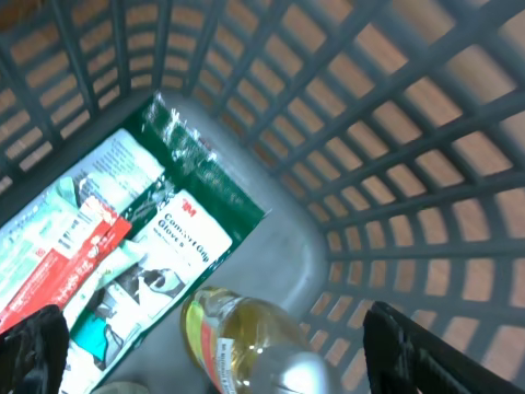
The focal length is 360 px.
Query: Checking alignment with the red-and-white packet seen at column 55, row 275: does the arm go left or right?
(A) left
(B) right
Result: (A)
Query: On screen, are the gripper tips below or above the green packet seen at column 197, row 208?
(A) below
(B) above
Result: (A)
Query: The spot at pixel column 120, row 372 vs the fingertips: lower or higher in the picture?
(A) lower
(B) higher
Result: (A)
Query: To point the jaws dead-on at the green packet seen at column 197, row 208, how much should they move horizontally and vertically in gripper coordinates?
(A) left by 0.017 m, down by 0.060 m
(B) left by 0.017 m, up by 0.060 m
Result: (A)
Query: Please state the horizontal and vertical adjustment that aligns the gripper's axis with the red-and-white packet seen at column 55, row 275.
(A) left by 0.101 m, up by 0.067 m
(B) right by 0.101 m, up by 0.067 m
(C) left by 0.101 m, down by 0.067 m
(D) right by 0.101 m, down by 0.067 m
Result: (C)
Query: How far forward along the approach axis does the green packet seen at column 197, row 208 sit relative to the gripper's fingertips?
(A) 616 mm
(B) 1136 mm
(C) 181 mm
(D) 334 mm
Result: (C)
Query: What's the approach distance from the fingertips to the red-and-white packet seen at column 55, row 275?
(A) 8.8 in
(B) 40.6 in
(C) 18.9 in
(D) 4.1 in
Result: (D)
